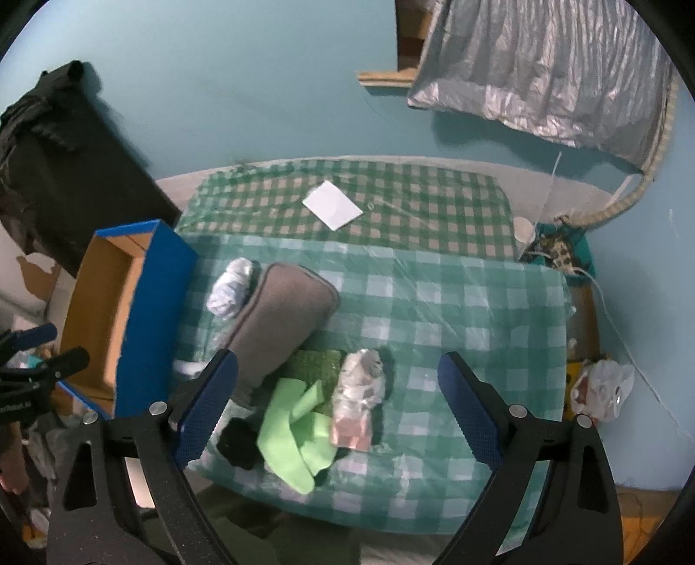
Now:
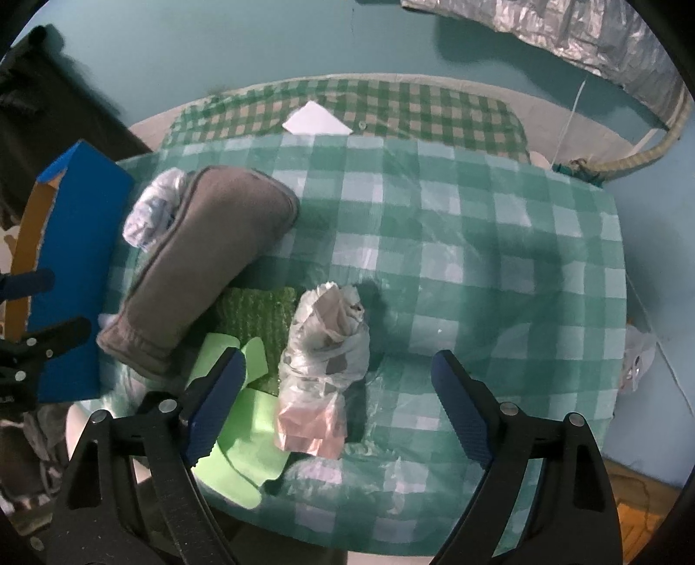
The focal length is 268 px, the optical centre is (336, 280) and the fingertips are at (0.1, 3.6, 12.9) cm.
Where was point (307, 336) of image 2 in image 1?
[353, 377]
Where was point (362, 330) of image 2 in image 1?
[381, 374]
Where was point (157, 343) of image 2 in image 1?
[251, 385]
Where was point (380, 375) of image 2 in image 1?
[390, 401]
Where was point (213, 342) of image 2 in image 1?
[284, 383]
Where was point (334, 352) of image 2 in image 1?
[367, 386]
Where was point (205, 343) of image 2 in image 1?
[278, 384]
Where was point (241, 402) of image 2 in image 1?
[307, 419]
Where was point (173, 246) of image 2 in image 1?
[258, 320]
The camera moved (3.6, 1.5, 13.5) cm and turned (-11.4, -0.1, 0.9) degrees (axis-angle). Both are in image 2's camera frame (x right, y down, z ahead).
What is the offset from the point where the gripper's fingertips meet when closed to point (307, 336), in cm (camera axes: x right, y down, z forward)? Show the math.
In image 1: (353, 377)
Lens distortion: small
Corrected for the turn = (353, 377) rotated by (11.4, 0.1, -0.9) degrees = (354, 320)
Disparity in x = 354 - 307 = 47 px
Pixels from centre = 354 - 336 = 18 px
Depth = (focal length · move right - pixels from centre · move ahead) / disparity = (268 · 3.6 - 18 · 13.5) / 47 = (964.8 - 243) / 47 = 721.8 / 47 = 15.4 cm
Right of the camera = (x - centre x) · depth / focal length = (307 - 336) · 15.4 / 268 = -1.7 cm
Down from the camera = (y - centre y) · depth / focal length = (336 - 280) · 15.4 / 268 = 3.2 cm
From the fingertips = (right, down, depth) - fingertips = (-1.7, 3.2, 15.4) - (0.1, 3.6, 12.9) = (-1.8, -0.4, 2.5) cm
Would the fingertips close on that exact spot? no
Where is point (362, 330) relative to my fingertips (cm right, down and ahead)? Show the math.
In image 1: (381, 374)
Lens distortion: too large to triangulate
Depth by eye ≈ 16.6 cm
Right of the camera = (x - centre x) · depth / focal length = (362 - 336) · 16.6 / 268 = 1.6 cm
Down from the camera = (y - centre y) · depth / focal length = (330 - 280) · 16.6 / 268 = 3.1 cm
From the fingertips = (right, down, depth) - fingertips = (1.6, 3.1, 16.6) - (0.1, 3.6, 12.9) = (1.5, -0.5, 3.7) cm
Would the fingertips close on that exact spot? no
